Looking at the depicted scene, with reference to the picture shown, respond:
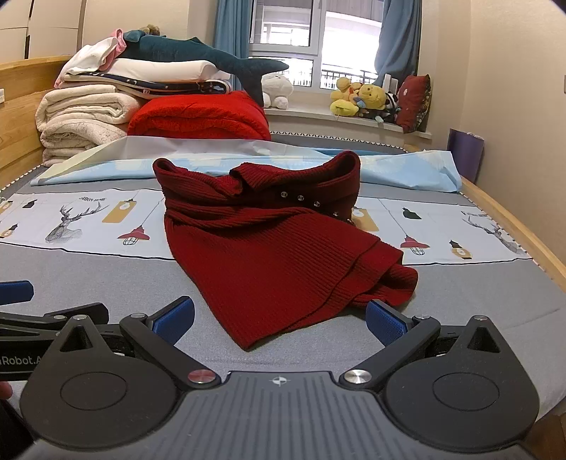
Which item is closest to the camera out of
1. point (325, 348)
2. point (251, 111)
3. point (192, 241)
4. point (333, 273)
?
point (325, 348)

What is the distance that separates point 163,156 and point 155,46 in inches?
23.40

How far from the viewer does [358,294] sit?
37.6 cm

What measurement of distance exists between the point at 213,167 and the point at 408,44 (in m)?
1.85

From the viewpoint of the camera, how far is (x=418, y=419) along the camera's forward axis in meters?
0.04

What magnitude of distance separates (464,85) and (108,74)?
76.52 inches

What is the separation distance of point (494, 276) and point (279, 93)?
1.39 metres

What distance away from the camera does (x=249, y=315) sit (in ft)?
1.18

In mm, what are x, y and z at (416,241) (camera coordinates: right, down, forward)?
(316, 5, 559)

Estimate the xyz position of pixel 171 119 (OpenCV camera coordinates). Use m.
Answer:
(-0.406, -0.447, 0.856)

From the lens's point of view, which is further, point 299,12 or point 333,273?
point 299,12

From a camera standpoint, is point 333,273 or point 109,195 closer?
point 333,273

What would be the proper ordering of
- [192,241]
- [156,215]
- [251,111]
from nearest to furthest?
[192,241] < [156,215] < [251,111]

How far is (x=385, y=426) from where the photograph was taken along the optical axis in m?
0.04

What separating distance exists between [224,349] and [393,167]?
0.88m

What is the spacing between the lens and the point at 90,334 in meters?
0.07

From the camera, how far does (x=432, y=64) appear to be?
1164mm

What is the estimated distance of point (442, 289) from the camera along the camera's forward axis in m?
0.42

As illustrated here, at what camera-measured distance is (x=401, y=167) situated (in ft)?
2.97

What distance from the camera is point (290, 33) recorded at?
1759 mm

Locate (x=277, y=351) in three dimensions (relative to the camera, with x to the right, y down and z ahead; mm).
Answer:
(-4, 143, 316)

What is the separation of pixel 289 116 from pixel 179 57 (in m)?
0.68

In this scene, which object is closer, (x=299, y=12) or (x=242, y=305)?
(x=242, y=305)
